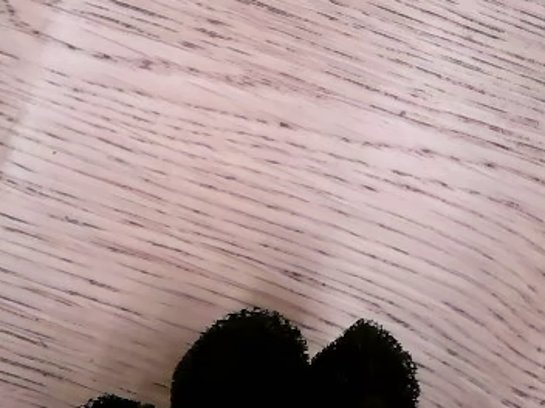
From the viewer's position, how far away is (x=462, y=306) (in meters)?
0.112

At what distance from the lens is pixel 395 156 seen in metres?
0.108

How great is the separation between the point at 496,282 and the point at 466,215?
15 mm

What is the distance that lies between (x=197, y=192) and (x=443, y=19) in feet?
0.199

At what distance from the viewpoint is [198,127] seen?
0.104 m

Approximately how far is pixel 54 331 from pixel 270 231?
45mm

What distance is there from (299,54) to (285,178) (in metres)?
0.025

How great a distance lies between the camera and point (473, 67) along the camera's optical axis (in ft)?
0.352

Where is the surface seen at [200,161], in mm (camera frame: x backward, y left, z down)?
(-104, 14, -8)

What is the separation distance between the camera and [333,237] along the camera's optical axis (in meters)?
0.108

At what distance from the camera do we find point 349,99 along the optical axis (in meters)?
0.106

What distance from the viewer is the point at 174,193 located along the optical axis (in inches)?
4.12

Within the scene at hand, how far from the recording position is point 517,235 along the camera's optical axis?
111 mm

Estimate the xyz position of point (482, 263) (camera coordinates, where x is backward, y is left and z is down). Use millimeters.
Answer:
(-111, -43, 12)

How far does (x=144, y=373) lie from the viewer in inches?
4.24

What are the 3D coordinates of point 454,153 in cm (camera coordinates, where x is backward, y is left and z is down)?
(-10.9, -3.7, -1.0)
